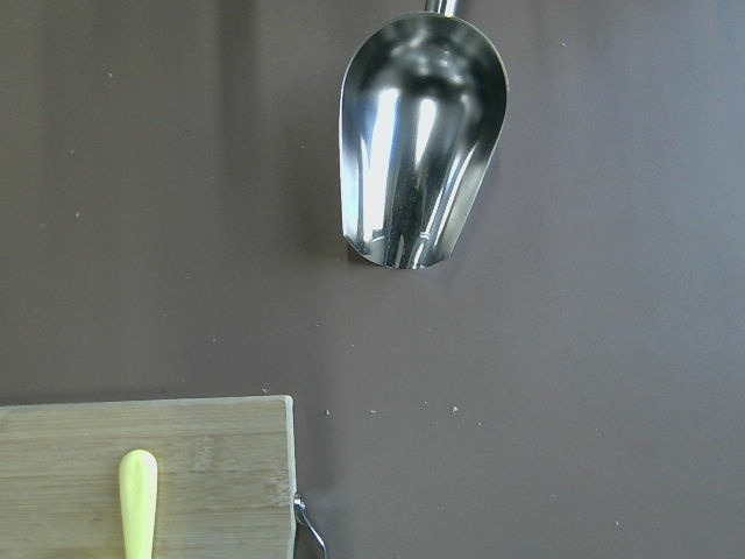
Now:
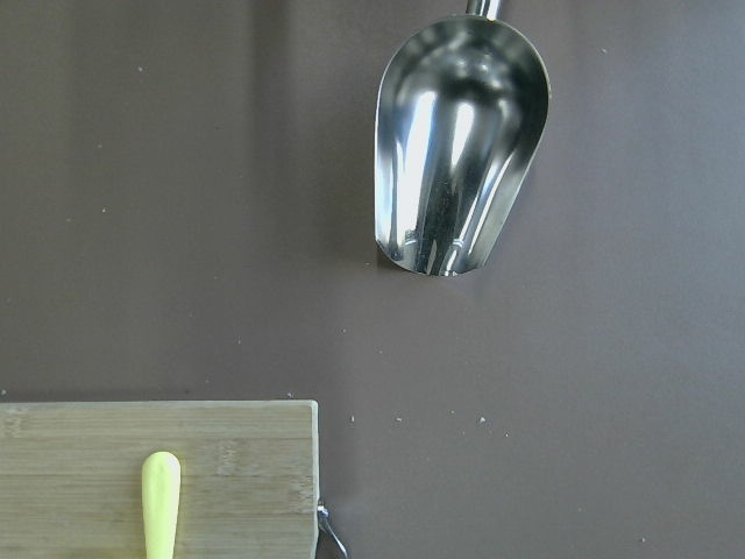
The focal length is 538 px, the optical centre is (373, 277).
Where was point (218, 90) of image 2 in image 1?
[187, 93]
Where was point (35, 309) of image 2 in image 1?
[11, 313]
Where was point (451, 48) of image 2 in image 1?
[411, 45]
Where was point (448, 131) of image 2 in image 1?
[412, 127]
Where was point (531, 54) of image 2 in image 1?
[489, 49]
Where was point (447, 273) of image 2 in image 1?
[415, 266]
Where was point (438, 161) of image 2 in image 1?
[402, 156]
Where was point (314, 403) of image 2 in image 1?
[289, 398]
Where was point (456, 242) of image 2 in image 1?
[423, 235]
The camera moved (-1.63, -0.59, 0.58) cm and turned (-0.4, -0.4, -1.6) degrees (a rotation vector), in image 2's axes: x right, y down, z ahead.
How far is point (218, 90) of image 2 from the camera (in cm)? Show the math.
Same point in image 1: (187, 93)
Lens distortion: small
Without the rotation = (187, 93) rotated by (0.4, 0.4, 1.6) degrees = (196, 84)
Shift in x = 196 - 218 = -22 px
Pixels from centre = 196 - 373 = -177 px
Depth = (focal length * move right - pixels from centre * move ahead) / shift = (538 * (-1.63) - (-177) * 0.58) / (-22) = (-876.94 - (-102.66)) / (-22) = -774.28 / (-22) = 35.2 cm
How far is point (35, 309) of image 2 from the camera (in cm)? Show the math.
Same point in image 1: (11, 313)
Lens distortion: small
Without the rotation = (11, 313) rotated by (0.4, 0.4, 1.6) degrees = (16, 299)
Shift in x = 16 - 35 = -19 px
Pixels from centre = 16 - 373 = -357 px
Depth = (focal length * move right - pixels from centre * move ahead) / shift = (538 * (-1.63) - (-357) * 0.58) / (-19) = (-876.94 - (-207.06)) / (-19) = -669.88 / (-19) = 35.3 cm
